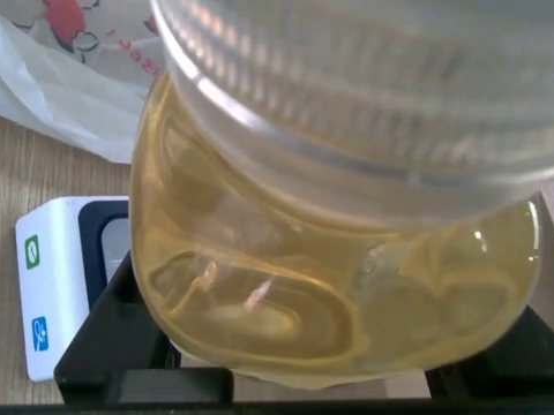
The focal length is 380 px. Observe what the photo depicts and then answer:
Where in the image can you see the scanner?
(72, 283)

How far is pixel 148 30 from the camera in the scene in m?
0.351

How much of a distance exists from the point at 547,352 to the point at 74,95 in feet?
0.965

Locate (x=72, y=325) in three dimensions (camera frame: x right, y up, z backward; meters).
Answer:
(-0.103, -0.060, -0.185)

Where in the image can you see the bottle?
(349,255)

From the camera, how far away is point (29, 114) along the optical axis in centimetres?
22.7

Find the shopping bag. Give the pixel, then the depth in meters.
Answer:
(59, 58), 0.275 meters

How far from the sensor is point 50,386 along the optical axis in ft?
0.696

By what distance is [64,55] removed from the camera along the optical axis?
278 mm

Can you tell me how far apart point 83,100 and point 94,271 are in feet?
0.461

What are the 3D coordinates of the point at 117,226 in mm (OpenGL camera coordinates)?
(-93, -11, -215)

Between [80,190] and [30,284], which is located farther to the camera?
[80,190]

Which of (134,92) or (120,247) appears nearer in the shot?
(120,247)

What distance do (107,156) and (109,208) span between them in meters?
0.049

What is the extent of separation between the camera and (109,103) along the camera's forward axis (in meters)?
0.292

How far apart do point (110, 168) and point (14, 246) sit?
8.9 cm

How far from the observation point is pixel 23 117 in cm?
22.8

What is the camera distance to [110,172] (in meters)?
0.283

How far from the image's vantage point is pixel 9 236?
0.219 metres
